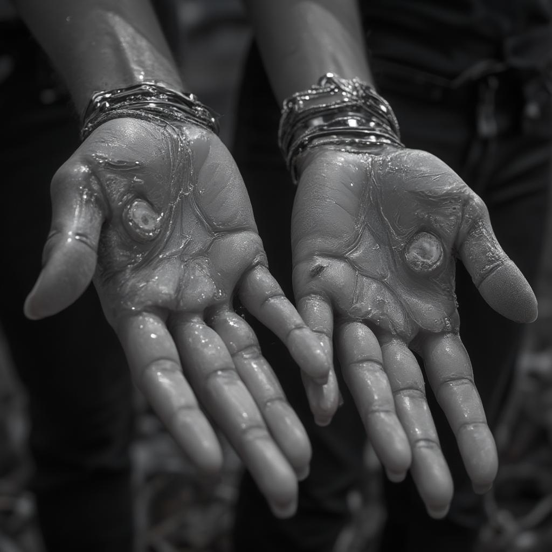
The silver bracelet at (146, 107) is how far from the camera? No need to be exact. 20 inches
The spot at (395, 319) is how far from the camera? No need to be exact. 19 inches
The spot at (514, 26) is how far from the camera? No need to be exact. 25 inches
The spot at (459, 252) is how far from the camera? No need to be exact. 20 inches
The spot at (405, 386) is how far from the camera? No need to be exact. 19 inches
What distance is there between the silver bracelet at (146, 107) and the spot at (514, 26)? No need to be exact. 10 inches
